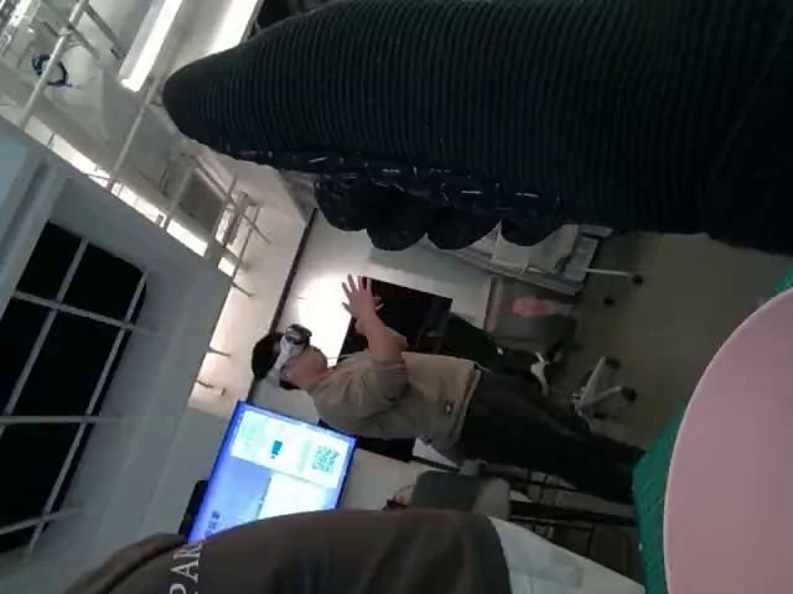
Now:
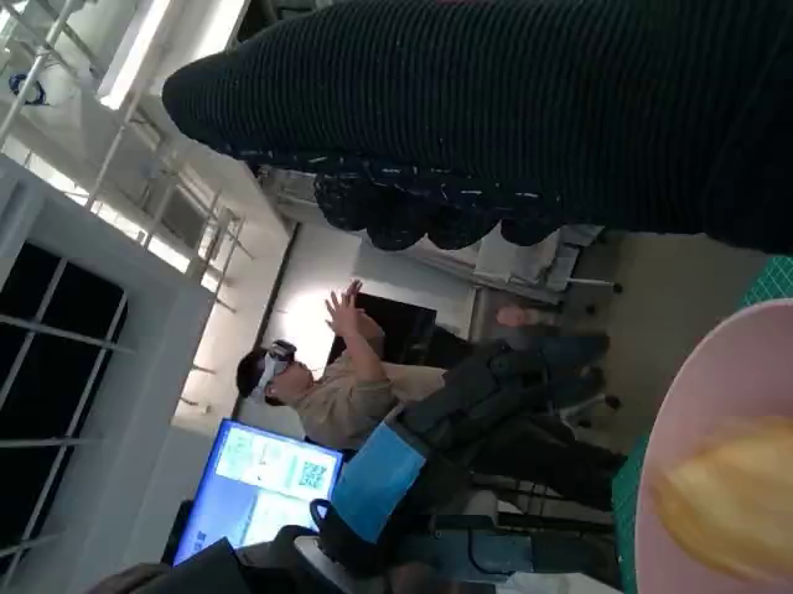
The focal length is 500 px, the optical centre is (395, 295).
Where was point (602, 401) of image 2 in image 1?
[618, 393]
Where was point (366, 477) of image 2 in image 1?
moved
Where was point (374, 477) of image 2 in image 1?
moved
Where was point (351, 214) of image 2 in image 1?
on the gripper
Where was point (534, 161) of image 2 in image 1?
on the gripper
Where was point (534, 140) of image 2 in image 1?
on the gripper
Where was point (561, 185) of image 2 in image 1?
on the gripper
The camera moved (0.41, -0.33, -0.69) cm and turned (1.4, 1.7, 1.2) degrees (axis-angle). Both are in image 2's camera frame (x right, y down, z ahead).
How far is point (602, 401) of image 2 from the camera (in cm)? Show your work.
In image 1: (618, 393)
Lens distortion: small
Without the rotation = (618, 393) rotated by (-1.4, -1.7, -1.2) degrees = (604, 400)
Parallax in x = 604 - 602 = 2 px, too small to triangulate
Depth by eye ≈ 175.4 cm
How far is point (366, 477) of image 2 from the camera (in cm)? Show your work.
In image 1: it moved, so can't triangulate
Depth by eye ≈ 23.7 cm
